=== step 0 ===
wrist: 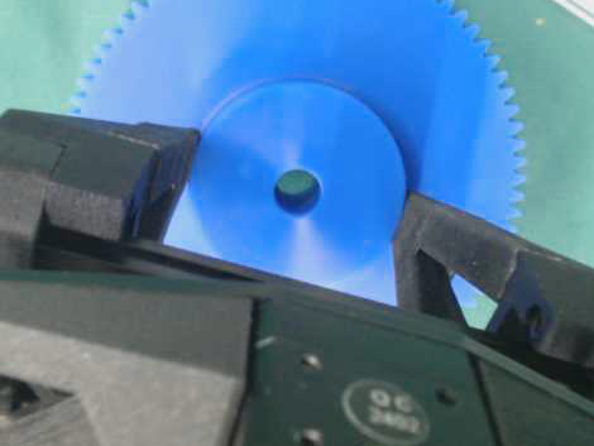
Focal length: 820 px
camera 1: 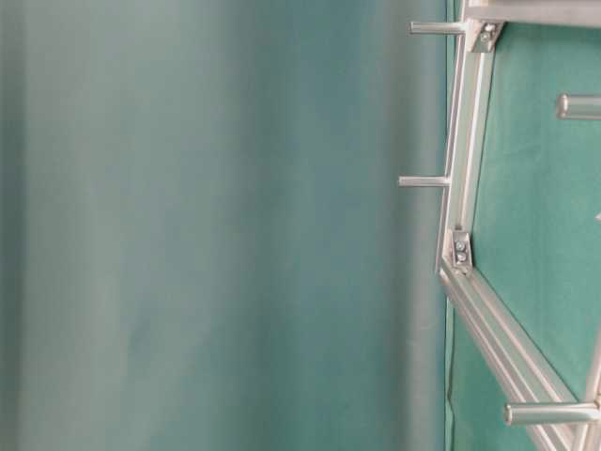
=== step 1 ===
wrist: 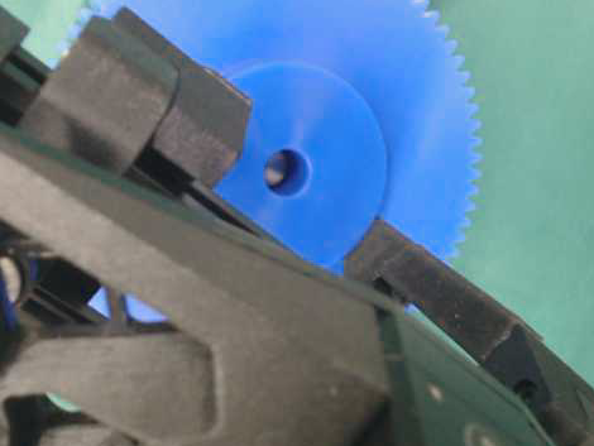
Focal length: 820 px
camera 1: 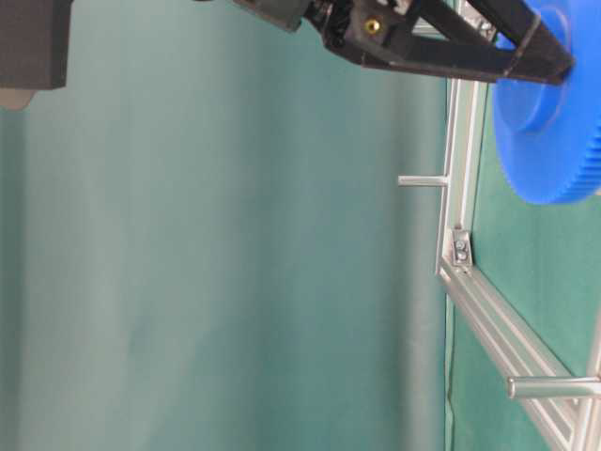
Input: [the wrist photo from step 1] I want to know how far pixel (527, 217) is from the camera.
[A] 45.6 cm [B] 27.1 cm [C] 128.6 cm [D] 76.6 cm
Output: B
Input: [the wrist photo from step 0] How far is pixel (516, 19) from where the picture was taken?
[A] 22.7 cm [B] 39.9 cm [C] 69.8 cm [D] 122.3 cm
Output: A
